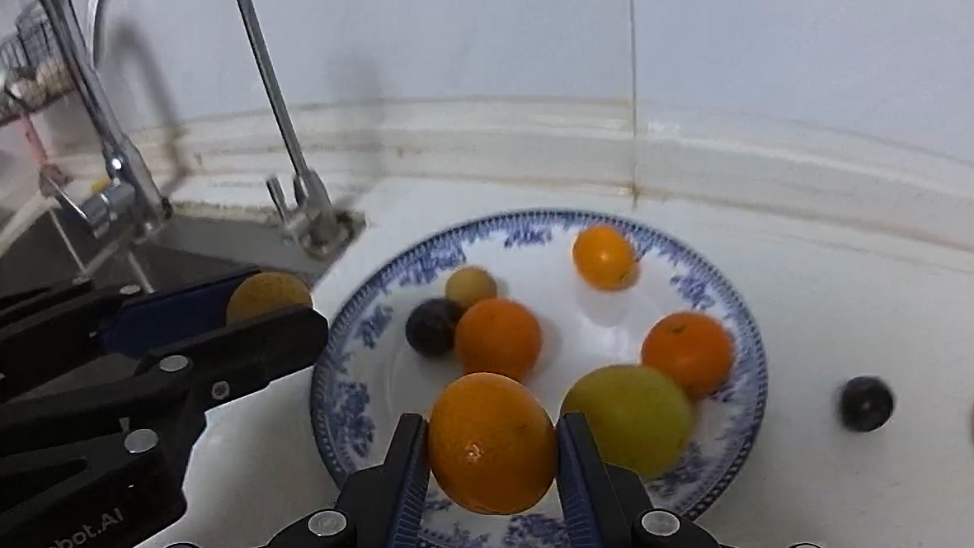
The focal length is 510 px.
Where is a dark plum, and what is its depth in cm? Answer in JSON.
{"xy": [432, 324], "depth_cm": 24.8}
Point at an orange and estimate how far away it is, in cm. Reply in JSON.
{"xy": [492, 443], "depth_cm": 11.0}
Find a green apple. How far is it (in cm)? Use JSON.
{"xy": [628, 416], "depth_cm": 17.0}
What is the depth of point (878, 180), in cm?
26.7
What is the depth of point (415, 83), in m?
0.37
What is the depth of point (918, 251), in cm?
26.5
